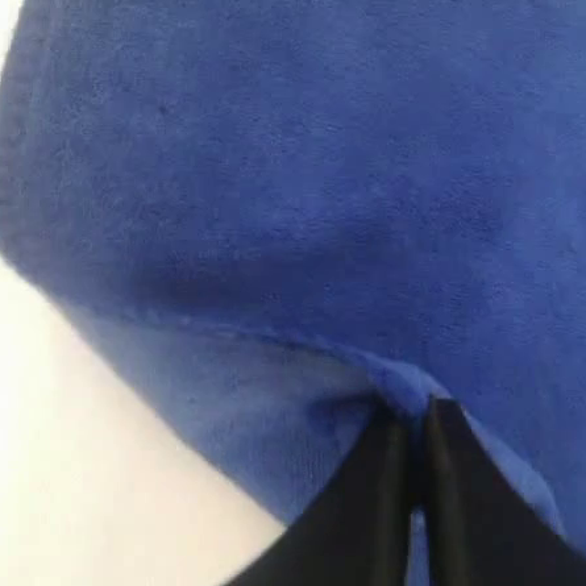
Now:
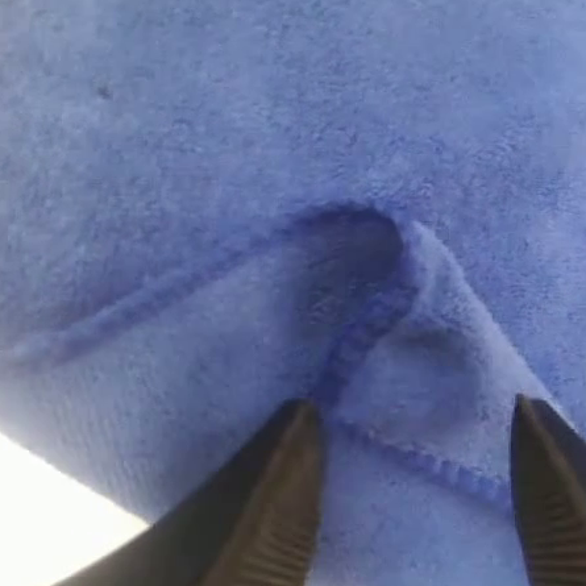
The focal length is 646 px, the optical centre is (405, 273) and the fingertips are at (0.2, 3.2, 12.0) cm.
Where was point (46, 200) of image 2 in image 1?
[110, 182]
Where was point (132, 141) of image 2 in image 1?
[177, 148]
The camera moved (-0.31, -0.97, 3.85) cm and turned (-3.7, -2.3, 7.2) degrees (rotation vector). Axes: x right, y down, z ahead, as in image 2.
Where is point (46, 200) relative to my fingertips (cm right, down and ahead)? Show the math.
Match in image 1: (110, 182)
Lens distortion: small
With the camera's turn undone = (110, 182) rotated by (3.7, 2.3, -7.2) degrees = (127, 177)
Disparity in x = 127 - 46 = 81 px
Pixels from centre = 127 - 405 = -278 px
Depth = (focal length * move right - pixels from centre * move ahead) / disparity = (646 * (-0.31) - (-278) * 3.85) / 81 = (-200.26 - (-1070.3)) / 81 = 870.04 / 81 = 10.7 cm
Right of the camera = (x - centre x) * depth / focal length = (46 - 405) * 10.7 / 646 = -5.9 cm
Down from the camera = (y - centre y) * depth / focal length = (200 - 273) * 10.7 / 646 = -1.2 cm
From the fingertips = (right, down, depth) - fingertips = (-5.9, -1.2, 10.7) - (0.2, 3.2, 12.0) = (-6.1, -4.4, -1.3) cm
Between the fingers? no
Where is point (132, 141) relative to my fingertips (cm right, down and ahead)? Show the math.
Match in image 1: (177, 148)
Lens distortion: small
With the camera's turn undone = (177, 148) rotated by (3.7, 2.3, -7.2) degrees = (187, 134)
Disparity in x = 187 - 132 = 55 px
Pixels from centre = 187 - 405 = -218 px
Depth = (focal length * move right - pixels from centre * move ahead) / disparity = (646 * (-0.31) - (-218) * 3.85) / 55 = (-200.26 - (-839.3)) / 55 = 639.04 / 55 = 11.6 cm
Right of the camera = (x - centre x) * depth / focal length = (132 - 405) * 11.6 / 646 = -4.9 cm
Down from the camera = (y - centre y) * depth / focal length = (141 - 273) * 11.6 / 646 = -2.4 cm
From the fingertips = (right, down, depth) - fingertips = (-4.9, -2.4, 11.6) - (0.2, 3.2, 12.0) = (-5.1, -5.6, -0.4) cm
Between the fingers? no
